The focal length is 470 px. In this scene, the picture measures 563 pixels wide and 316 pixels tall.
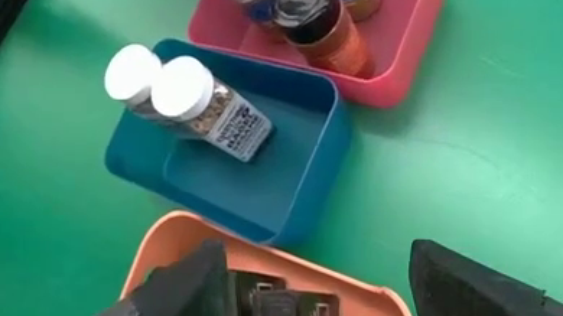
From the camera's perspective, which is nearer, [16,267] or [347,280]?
[347,280]

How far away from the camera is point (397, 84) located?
34.5cm

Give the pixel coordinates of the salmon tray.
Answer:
(172, 254)

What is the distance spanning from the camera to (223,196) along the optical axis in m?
0.41

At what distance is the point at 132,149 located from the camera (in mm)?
422

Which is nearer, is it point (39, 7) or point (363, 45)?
point (363, 45)

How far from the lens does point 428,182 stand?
34.7 centimetres

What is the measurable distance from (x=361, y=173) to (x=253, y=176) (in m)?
0.10

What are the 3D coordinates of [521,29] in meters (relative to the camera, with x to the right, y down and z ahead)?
(0.178, -0.095, 0.350)

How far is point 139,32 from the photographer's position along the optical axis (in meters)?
0.53

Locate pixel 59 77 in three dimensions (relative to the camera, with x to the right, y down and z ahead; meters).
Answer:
(-0.268, -0.097, 0.564)

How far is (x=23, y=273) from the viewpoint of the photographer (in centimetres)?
49.8

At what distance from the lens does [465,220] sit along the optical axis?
1.077 feet

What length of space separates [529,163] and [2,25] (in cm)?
65.7

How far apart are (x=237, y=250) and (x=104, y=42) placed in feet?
1.04

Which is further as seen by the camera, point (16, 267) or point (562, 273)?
point (16, 267)

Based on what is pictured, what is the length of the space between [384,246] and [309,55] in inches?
5.92

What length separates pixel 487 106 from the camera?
0.34 m
